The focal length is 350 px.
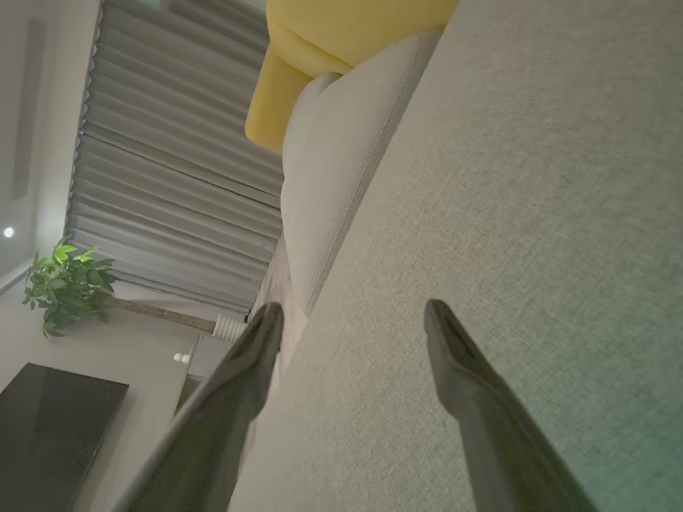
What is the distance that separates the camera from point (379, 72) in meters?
0.644

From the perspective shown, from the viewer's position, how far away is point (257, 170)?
11.973 ft

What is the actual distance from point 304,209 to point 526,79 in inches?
25.40

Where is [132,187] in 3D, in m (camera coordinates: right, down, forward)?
(-2.070, -0.678, 3.550)

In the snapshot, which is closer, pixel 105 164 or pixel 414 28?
pixel 414 28

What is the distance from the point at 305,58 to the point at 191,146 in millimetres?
2150

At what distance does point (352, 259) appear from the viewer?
34.7cm

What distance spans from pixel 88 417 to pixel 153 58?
2.946m

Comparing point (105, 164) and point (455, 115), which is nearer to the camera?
point (455, 115)

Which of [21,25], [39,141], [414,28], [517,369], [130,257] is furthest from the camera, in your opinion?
[130,257]

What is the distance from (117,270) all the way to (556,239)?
448.7cm

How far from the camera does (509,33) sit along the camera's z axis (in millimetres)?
232

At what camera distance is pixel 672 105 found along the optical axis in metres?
0.118

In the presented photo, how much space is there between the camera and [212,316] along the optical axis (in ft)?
12.869

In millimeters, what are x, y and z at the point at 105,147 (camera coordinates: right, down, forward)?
(-2222, -1021, 3385)

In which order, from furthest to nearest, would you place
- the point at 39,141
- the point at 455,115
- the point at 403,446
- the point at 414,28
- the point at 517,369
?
the point at 39,141, the point at 414,28, the point at 455,115, the point at 403,446, the point at 517,369

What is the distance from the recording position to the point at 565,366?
0.122 metres

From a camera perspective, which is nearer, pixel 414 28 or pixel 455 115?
pixel 455 115

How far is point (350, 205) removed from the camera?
60.7 cm

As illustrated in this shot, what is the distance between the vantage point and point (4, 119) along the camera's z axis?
9.031ft

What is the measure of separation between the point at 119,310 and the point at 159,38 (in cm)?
247.9

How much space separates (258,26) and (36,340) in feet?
10.562

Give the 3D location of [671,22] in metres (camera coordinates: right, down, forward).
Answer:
(0.125, -0.089, 0.129)
